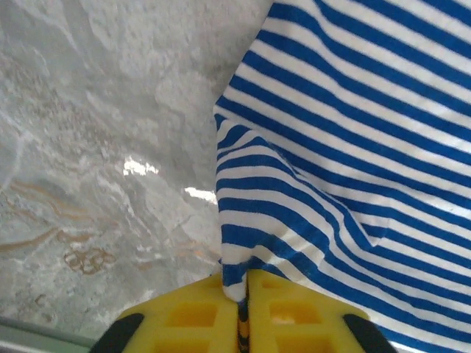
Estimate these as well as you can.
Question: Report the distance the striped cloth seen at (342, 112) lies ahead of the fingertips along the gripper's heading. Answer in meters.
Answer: 0.051

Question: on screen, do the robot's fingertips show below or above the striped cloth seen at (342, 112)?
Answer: below

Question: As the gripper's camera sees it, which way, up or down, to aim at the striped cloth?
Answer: up

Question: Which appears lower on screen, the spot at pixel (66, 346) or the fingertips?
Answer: the spot at pixel (66, 346)

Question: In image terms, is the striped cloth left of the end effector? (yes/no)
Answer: no

